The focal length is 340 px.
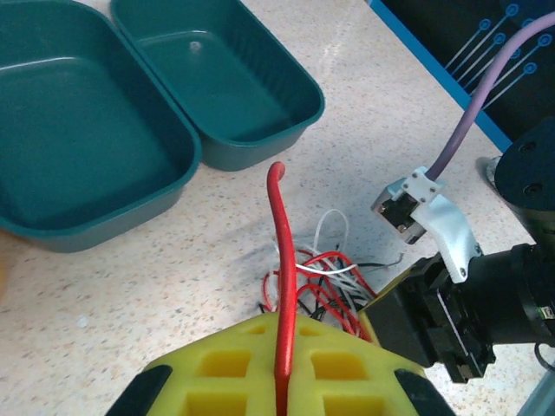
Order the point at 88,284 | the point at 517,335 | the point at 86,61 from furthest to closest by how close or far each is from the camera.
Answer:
1. the point at 86,61
2. the point at 88,284
3. the point at 517,335

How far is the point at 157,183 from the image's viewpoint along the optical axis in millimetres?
335

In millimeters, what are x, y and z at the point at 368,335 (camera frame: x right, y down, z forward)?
(71, 99, 260)

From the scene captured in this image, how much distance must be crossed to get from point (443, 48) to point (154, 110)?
1.946 ft

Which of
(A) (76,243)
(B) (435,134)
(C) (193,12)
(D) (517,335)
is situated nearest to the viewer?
(D) (517,335)

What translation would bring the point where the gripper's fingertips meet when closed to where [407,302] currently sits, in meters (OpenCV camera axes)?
(0.087, 0.031, 0.136)

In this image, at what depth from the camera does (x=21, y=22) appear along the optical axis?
0.323 m

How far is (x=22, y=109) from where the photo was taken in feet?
1.071

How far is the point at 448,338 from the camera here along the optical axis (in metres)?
0.200

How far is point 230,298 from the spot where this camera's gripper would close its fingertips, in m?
0.225

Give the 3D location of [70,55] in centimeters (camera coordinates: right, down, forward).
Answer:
(-22.7, -16.6, 36.6)

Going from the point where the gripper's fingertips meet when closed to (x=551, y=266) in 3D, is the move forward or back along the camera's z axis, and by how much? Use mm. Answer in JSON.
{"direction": "forward", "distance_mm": 81}

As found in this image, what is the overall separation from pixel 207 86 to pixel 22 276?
283 millimetres

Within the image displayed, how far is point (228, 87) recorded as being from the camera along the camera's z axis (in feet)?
1.414

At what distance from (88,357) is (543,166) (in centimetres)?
30.9

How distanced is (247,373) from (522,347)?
45.1 cm

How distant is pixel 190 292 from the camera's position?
0.299 metres

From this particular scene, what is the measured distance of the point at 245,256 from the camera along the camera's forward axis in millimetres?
332

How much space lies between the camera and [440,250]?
0.213m

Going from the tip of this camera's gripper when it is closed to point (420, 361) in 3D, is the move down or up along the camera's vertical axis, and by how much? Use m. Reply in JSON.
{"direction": "down", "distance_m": 0.071}

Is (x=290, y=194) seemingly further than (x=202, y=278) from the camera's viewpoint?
Yes

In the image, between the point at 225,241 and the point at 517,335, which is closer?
the point at 517,335

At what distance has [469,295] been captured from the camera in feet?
0.684

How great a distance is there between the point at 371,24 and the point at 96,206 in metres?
0.595

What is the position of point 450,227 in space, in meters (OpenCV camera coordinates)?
(0.114, 0.013, 0.220)

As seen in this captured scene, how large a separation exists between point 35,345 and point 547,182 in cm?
32.9

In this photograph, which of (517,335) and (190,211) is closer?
(517,335)
